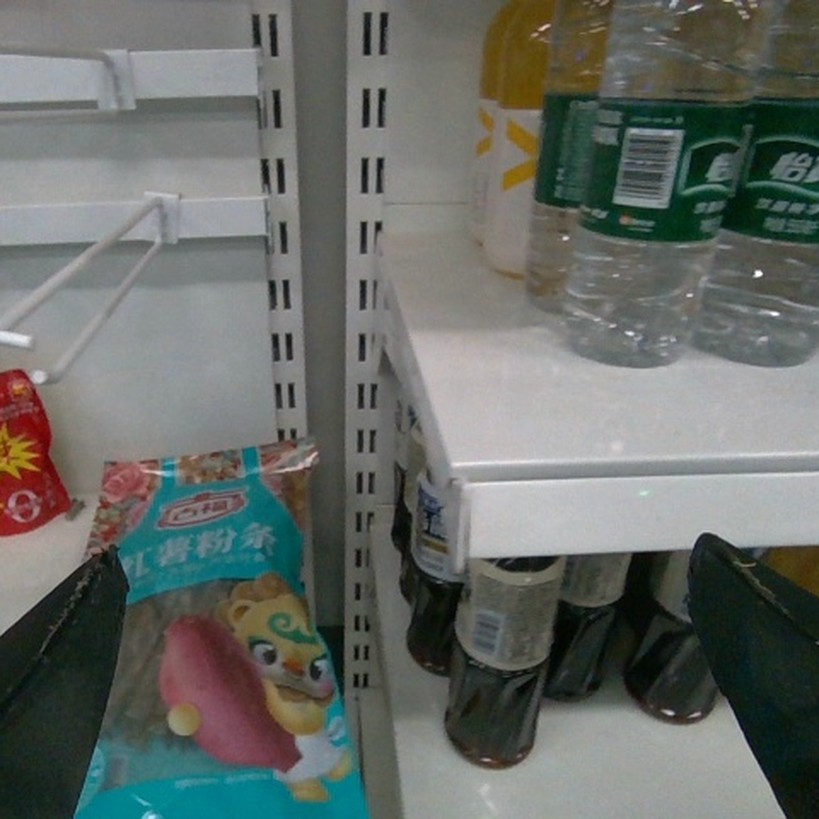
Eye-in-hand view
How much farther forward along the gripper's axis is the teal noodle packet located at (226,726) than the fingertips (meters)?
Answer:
Something like 0.170 m.
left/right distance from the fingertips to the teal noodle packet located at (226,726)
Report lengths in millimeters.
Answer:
I'd say 73 mm left.
